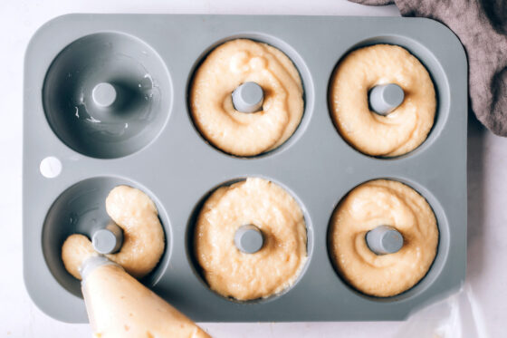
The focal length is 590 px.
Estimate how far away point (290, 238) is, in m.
0.353
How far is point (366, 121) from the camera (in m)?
0.356
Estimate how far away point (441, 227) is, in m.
0.361
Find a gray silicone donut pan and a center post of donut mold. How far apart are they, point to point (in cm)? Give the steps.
Gray silicone donut pan: pixel (207, 167), depth ≈ 34.9 cm
Center post of donut mold: pixel (248, 97), depth ≈ 33.5 cm
Difference in the image plane ≈ 4.7 cm
Depth difference = 34.9 - 33.5 = 1.4 cm
Straight-line distance = √(difference in the image plane² + depth difference²) = √(4.7² + 1.4²) = 4.9 cm
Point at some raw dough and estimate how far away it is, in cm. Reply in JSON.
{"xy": [260, 263], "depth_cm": 35.1}
